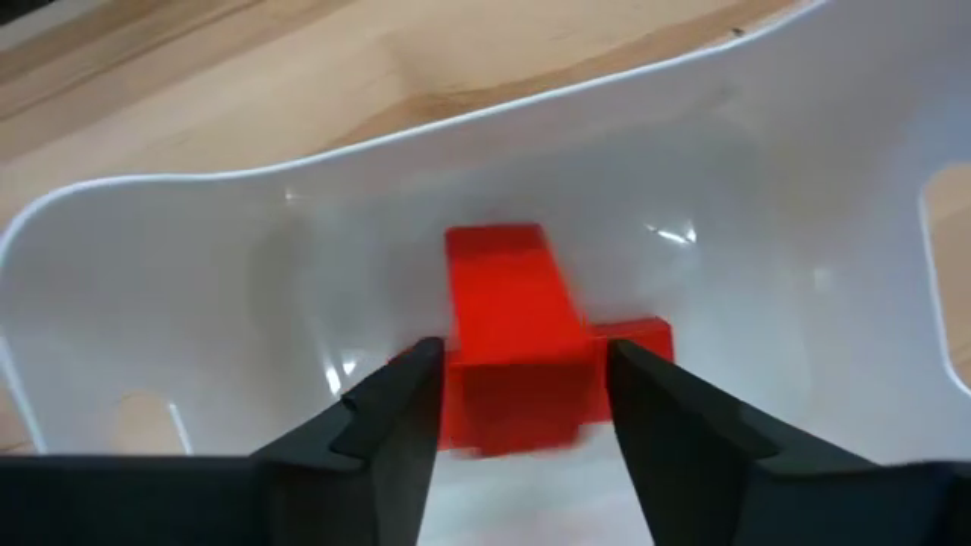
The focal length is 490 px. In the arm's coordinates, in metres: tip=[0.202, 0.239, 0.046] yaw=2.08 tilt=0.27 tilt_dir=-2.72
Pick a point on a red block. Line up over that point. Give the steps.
Red block: pixel (509, 328)
Where the gripper would land: (534, 363)
Gap right in the image ≈ -0.006 m
Gap up in the image ≈ 0.008 m
Image right, in the arm's axes = (cos(yaw), sin(yaw)) = (cos(2.08), sin(2.08)) = (-0.487, 0.873)
Image up, in the arm's axes = (-sin(yaw), cos(yaw)) = (-0.873, -0.487)
Move = gap right * image right + gap up * image up = -0.006 * (-0.487, 0.873) + 0.008 * (-0.873, -0.487) = (-0.004, -0.009) m
Goal = tip + move = (0.202, 0.239) + (-0.004, -0.009) = (0.198, 0.230) m
Distance to move = sqrt((-0.004)^2 + (-0.009)^2) = 0.010 m
Lined up before moving (within 0.02 m)? 0.010 < 0.02, so yes
